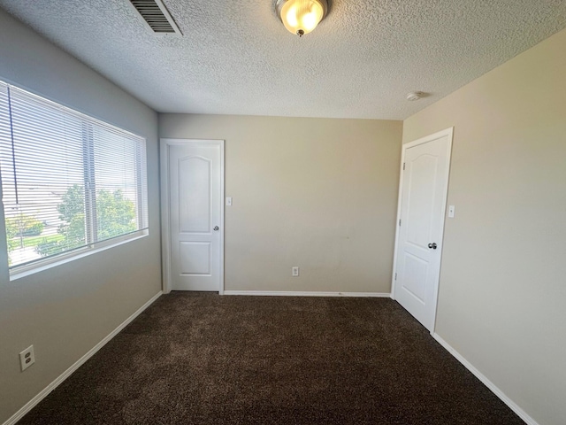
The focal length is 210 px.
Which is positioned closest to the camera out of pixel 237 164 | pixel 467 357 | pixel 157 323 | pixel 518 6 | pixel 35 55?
pixel 518 6

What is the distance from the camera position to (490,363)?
1.62m

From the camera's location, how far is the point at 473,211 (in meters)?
1.79

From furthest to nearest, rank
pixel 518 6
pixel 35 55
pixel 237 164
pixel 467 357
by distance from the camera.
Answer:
1. pixel 237 164
2. pixel 467 357
3. pixel 35 55
4. pixel 518 6

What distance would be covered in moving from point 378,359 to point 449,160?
6.34 ft

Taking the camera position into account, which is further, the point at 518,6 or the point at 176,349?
the point at 176,349

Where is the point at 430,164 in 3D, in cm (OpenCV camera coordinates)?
(160, -52, 231)

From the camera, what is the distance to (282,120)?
110 inches

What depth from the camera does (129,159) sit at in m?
2.31

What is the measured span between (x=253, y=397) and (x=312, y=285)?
1663 mm

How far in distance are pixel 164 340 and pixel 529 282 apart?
114 inches

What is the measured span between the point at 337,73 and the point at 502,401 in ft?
8.92

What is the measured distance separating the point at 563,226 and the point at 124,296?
3498 mm

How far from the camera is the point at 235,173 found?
2830mm

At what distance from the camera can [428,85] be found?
74.8 inches

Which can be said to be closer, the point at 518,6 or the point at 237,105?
the point at 518,6

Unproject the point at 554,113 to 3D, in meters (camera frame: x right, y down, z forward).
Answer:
(1.63, -0.59, 1.28)

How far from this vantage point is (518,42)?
4.40 ft

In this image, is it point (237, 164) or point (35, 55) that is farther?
point (237, 164)

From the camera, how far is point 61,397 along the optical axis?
1.46 m

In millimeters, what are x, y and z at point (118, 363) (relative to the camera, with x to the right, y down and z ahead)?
(-1356, 1240, 1753)

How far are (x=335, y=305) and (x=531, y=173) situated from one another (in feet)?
7.21

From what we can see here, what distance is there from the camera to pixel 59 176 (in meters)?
1.56
